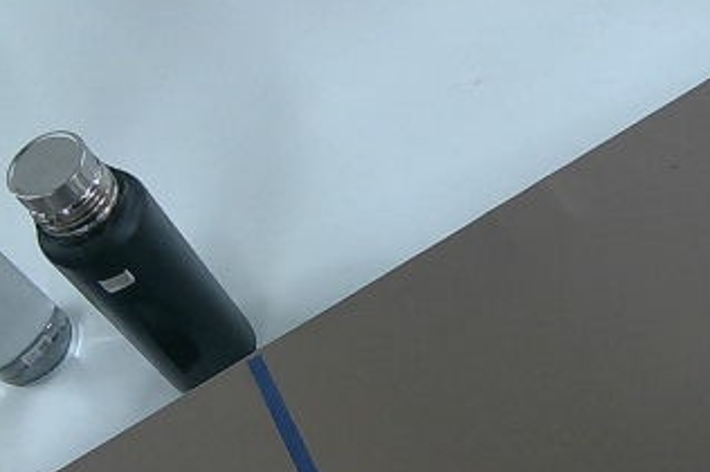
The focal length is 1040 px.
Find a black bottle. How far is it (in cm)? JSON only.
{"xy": [106, 234], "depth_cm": 59.7}
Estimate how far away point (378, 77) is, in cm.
88.3
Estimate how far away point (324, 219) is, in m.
0.814
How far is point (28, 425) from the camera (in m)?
0.772
